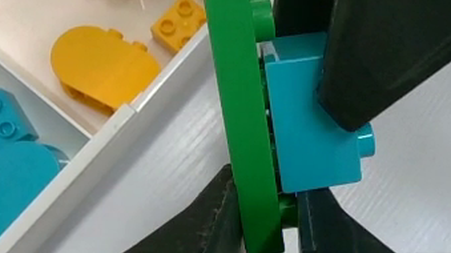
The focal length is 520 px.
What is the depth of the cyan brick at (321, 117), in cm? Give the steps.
Actual size ~ 3.7 cm
Opposite edges: (308, 34), (332, 187)
Size in the image = sqrt((332 - 308)**2 + (187 - 34)**2) = 155 px
Depth = focal length * actual size / size in the image = 520 * 3.7 / 155 = 12.4 cm
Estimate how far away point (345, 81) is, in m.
0.107
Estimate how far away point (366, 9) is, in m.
0.099
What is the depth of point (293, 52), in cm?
11.9
